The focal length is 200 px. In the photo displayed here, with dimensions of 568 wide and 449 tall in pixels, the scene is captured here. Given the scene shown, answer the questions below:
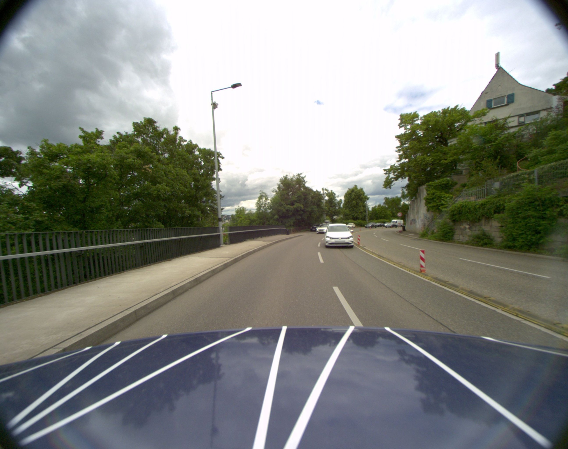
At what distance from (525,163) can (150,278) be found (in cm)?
2799

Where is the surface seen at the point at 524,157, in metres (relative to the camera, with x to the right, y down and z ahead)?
(20.99, -6.08, 17.49)

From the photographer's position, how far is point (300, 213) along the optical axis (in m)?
34.5

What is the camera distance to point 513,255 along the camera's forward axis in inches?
367

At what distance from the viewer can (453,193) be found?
19.2 meters

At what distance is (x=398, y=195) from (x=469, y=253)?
33.1 m

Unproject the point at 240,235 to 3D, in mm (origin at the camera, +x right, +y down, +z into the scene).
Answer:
(-3583, 723, 16078)

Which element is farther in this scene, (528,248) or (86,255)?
(528,248)

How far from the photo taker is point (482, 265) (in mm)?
7871

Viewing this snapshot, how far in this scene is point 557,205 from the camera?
777 centimetres

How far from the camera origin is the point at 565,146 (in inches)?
452

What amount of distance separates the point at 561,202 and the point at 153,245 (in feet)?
50.8

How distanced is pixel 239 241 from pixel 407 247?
1232 cm

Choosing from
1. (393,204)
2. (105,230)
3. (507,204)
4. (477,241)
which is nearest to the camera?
(105,230)

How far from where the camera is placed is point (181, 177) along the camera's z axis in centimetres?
1342

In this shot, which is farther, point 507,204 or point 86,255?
point 507,204

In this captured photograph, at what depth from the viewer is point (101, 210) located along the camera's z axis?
7.49 metres

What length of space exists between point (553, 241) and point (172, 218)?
1971cm

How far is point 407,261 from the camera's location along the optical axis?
8.85 metres

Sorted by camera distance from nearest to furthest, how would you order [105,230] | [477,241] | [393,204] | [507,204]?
[105,230], [507,204], [477,241], [393,204]

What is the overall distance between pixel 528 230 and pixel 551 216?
33.7 inches

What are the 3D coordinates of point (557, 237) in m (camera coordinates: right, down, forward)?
(10.82, 0.42, 7.93)

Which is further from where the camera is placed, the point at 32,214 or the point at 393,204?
the point at 393,204
